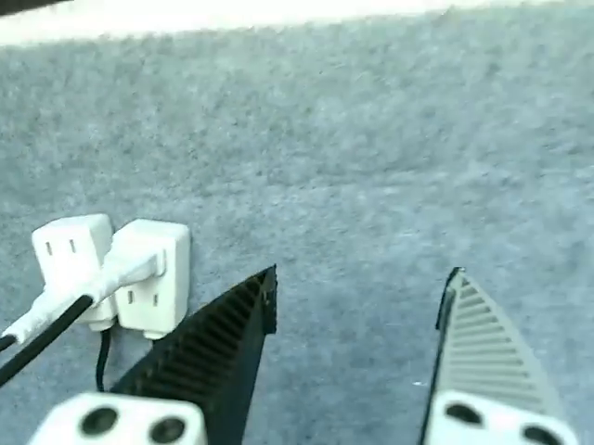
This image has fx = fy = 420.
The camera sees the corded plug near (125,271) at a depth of 16 cm.
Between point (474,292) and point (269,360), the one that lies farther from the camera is point (269,360).
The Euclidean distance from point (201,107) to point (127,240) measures 7 cm.
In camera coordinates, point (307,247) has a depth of 19 cm.
